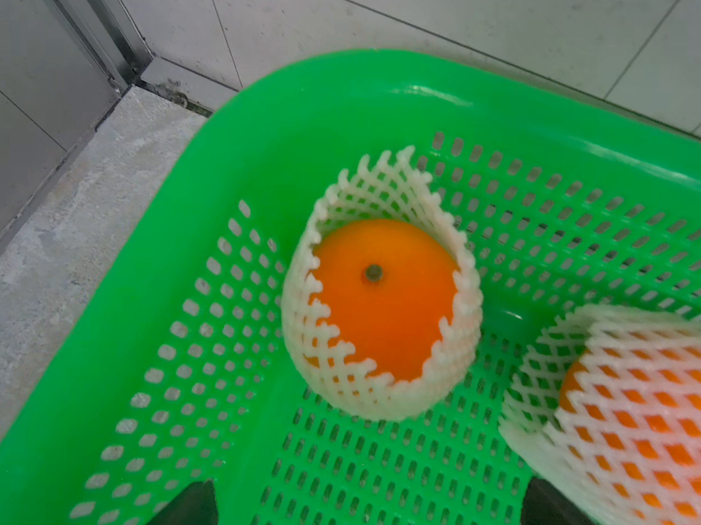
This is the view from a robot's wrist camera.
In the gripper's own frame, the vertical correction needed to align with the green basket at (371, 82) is 8.7 centimetres up.
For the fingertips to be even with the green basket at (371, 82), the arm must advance 8.0 centimetres.
